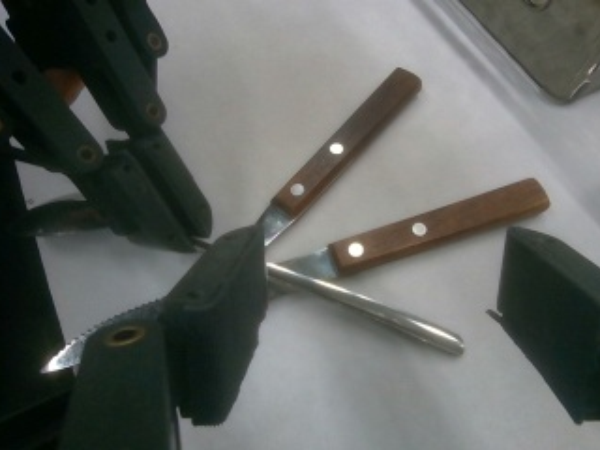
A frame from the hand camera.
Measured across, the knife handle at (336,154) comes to 1.5 centimetres.
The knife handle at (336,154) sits 18.0 centimetres from the camera.
